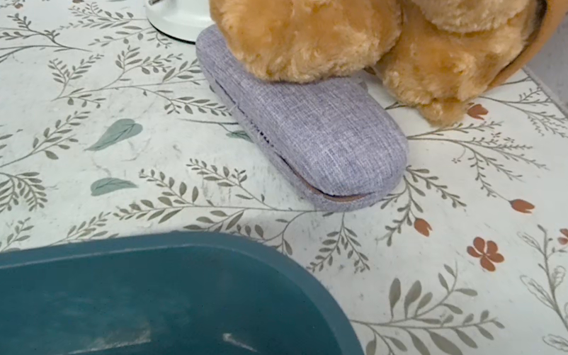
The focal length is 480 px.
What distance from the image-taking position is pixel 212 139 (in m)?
0.281

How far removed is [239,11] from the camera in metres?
0.218

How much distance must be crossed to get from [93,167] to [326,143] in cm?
13.2

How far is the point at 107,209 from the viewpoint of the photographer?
24.7 centimetres

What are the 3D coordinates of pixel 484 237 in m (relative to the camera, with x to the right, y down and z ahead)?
(0.100, 0.027, 0.233)

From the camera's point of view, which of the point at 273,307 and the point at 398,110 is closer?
the point at 273,307

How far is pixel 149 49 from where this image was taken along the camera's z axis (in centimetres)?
34.6

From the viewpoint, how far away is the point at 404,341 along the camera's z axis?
19.8 cm

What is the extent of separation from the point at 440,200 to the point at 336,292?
78 millimetres

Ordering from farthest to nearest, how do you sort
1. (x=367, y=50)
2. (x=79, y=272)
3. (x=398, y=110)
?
1. (x=398, y=110)
2. (x=367, y=50)
3. (x=79, y=272)

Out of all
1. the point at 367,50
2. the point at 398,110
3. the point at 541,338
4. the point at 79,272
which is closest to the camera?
the point at 79,272

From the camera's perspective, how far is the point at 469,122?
29.0 centimetres

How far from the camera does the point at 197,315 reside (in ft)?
0.553

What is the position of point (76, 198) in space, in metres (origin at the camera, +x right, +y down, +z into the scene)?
(-0.105, 0.009, 0.252)

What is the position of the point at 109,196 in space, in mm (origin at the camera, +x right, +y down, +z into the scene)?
(-89, 8, 253)

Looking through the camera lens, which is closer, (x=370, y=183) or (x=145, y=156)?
(x=370, y=183)

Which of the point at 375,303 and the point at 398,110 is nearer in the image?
the point at 375,303

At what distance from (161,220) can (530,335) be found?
17.6 centimetres

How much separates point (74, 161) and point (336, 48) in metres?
0.155

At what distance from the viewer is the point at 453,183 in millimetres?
257

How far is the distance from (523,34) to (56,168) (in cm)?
26.5

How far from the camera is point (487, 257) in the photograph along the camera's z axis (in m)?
0.225

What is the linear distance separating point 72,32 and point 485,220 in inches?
12.33
